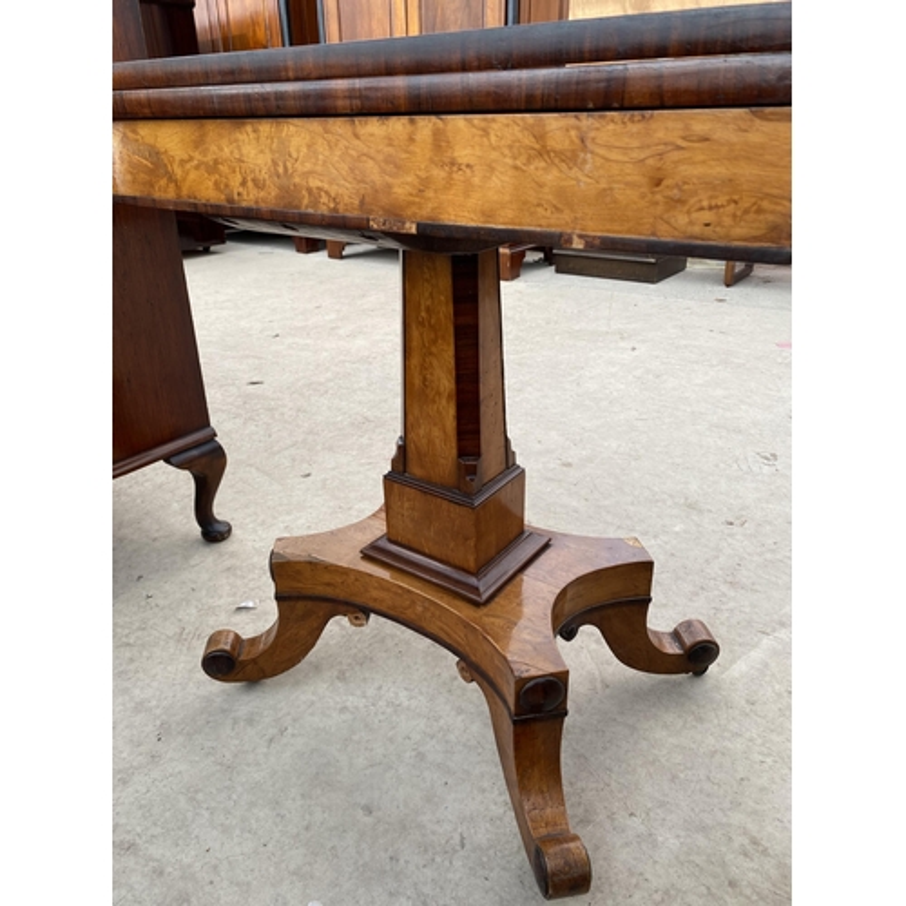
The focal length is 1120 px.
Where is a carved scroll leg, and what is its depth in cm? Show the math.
Position in the image: (539, 792)
Edges: (461, 664), (568, 896)
Apparent span = √((568 − 461)² + (896 − 664)²) = 255 px
True span ≈ 22.0 cm
Depth = focal length × true span / apparent span = 1120 × 22.0 / 255 = 96.6 cm
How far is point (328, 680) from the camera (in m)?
1.205
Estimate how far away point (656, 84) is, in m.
0.661
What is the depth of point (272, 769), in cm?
108.1
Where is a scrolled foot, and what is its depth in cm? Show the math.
Position in the image: (274, 640)
Edges: (205, 671), (357, 607)
Apparent span = √((357 − 205)² + (671 − 607)²) = 165 px
True span ≈ 17.1 cm
Depth = focal length × true span / apparent span = 1120 × 17.1 / 165 = 116.1 cm
